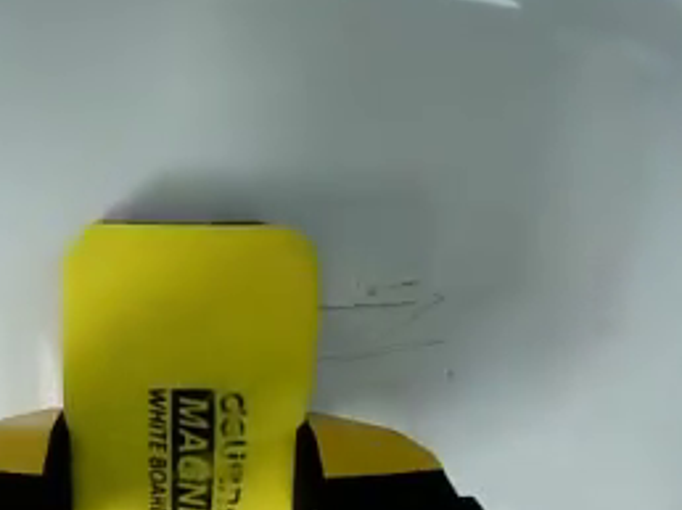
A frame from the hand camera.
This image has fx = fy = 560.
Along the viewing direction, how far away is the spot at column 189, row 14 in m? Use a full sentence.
The spot at column 189, row 14 is at a depth of 0.121 m.
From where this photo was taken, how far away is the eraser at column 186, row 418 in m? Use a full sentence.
The eraser at column 186, row 418 sits 0.094 m from the camera.
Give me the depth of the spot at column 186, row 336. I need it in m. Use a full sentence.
The picture puts the spot at column 186, row 336 at a depth of 0.095 m.
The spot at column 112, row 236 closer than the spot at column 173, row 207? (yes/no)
yes
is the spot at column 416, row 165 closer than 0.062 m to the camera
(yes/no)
no
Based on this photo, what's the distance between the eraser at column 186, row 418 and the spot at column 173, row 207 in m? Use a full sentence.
Going straight from the eraser at column 186, row 418 to the spot at column 173, row 207 covers 0.052 m.
